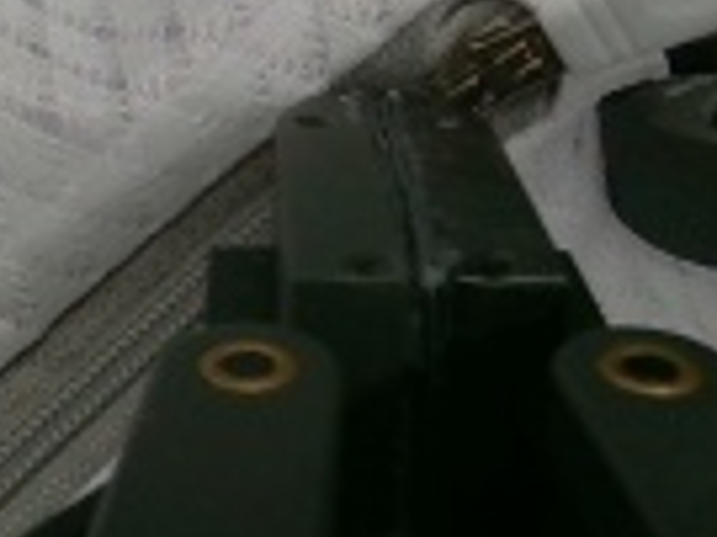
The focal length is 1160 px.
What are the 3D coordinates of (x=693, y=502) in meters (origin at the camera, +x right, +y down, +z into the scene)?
(0.017, 0.012, 0.062)

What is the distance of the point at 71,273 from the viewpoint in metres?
0.104

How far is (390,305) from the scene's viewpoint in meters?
0.079

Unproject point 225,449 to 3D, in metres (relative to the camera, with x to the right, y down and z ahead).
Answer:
(-0.008, 0.010, 0.065)

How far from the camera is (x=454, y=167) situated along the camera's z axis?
9.4 centimetres

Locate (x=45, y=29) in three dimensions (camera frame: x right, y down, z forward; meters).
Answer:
(-0.039, -0.029, 0.138)

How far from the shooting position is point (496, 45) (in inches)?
4.14

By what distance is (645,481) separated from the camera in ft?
0.208

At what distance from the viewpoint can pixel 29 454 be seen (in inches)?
3.93

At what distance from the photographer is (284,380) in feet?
0.234

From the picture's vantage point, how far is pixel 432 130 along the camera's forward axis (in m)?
0.101

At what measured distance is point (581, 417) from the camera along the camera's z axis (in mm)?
69
